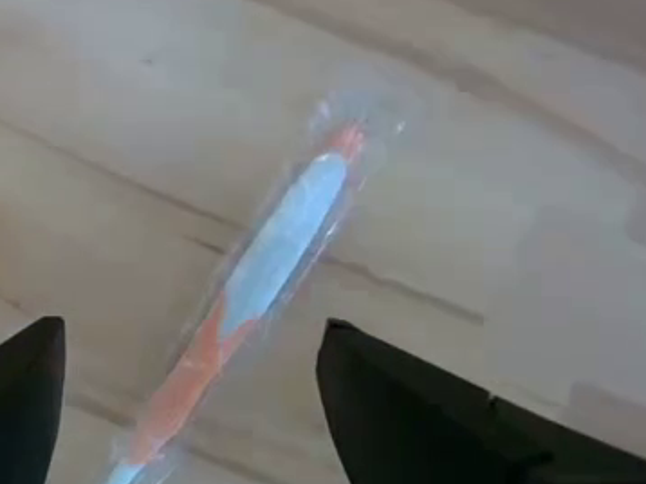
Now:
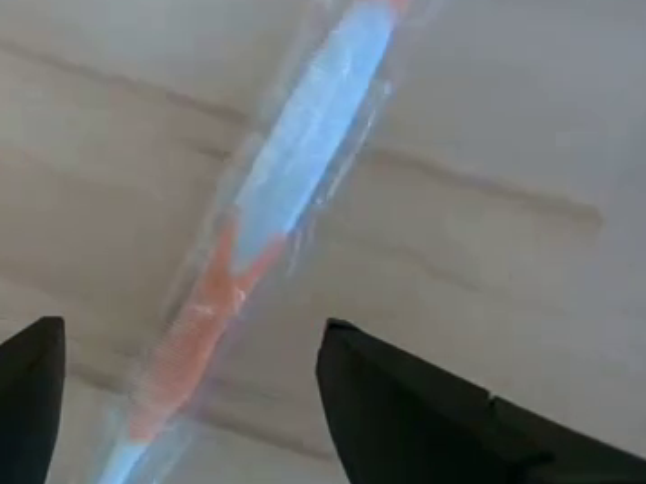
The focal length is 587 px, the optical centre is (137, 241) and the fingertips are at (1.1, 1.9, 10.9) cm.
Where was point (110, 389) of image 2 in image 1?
[115, 422]
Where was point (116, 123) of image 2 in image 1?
[136, 217]
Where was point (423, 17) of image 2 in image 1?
[368, 171]
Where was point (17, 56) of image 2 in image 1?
[63, 158]
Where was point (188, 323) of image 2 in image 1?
[182, 374]
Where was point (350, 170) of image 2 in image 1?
[311, 271]
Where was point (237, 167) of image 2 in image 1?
[227, 260]
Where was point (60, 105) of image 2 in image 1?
[93, 199]
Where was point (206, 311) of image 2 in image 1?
[196, 366]
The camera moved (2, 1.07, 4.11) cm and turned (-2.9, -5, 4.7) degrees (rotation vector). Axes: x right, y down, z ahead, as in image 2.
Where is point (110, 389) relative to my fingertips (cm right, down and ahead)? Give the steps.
Match in image 1: (115, 422)
Lens distortion: small
Without the rotation = (115, 422) rotated by (2.9, 5, -4.7) degrees = (180, 389)
Shift in x = 180 - 110 = 70 px
Pixels from centre = 180 - 137 = 43 px
Depth = (focal length · move right - pixels from centre · move ahead) / shift = (587 · 2 - 43 · 4.11) / 70 = (1174 - 176.73) / 70 = 997.27 / 70 = 14.2 cm
Right of the camera = (x - centre x) · depth / focal length = (110 - 137) · 14.2 / 587 = -0.7 cm
Down from the camera = (y - centre y) · depth / focal length = (389 - 241) · 14.2 / 587 = 3.6 cm
From the fingertips = (right, down, depth) - fingertips = (-0.7, 3.6, 14.2) - (1.1, 1.9, 10.9) = (-1.8, 1.7, 3.3) cm
Between the fingers? no
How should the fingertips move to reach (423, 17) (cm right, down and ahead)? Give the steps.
Match in image 1: (368, 171)
Lens distortion: small
Without the rotation = (368, 171) rotated by (2.9, 5, -4.7) degrees = (423, 115)
Shift in y = 115 - 17 = 98 px
Pixels from centre = 115 - 241 = -126 px
Depth = (focal length · move down - pixels from centre · move ahead) / shift = (587 · 1.07 - (-126) · 4.11) / 98 = (628.09 - (-517.86)) / 98 = 1145.95 / 98 = 11.7 cm
Right of the camera = (x - centre x) · depth / focal length = (423 - 137) · 11.7 / 587 = 5.7 cm
Down from the camera = (y - centre y) · depth / focal length = (17 - 241) · 11.7 / 587 = -4.5 cm
From the fingertips = (right, down, depth) - fingertips = (5.7, -4.5, 11.7) - (1.1, 1.9, 10.9) = (4.6, -6.4, 0.8) cm
Between the fingers? no
